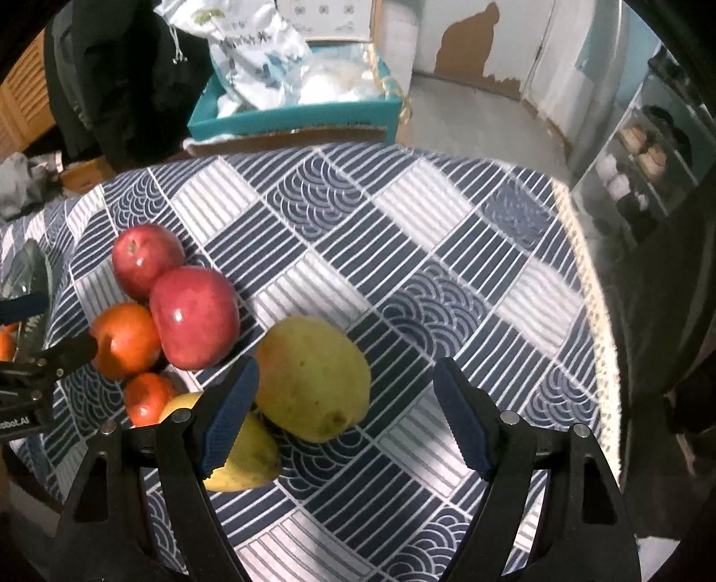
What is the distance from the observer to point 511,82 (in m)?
1.043

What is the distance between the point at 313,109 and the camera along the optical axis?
0.352m

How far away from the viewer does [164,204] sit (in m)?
0.241

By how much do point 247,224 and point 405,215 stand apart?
14.6cm

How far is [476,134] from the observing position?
92.9 cm

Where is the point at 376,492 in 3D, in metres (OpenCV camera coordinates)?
(0.021, 0.141, 0.154)

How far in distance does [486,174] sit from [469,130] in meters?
0.951

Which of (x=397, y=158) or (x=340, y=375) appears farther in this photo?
(x=397, y=158)

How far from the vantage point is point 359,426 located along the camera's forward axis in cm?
18.0

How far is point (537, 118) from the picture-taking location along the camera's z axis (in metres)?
1.065

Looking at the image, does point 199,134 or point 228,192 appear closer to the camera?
point 228,192

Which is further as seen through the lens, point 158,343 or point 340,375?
point 158,343

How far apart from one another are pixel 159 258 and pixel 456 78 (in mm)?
1674

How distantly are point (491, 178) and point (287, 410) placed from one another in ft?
0.940

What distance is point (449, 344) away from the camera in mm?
201

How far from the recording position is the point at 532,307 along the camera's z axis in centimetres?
20.6

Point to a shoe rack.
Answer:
[649,148]

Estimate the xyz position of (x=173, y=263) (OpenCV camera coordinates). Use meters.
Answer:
(-0.136, -0.020, 0.186)
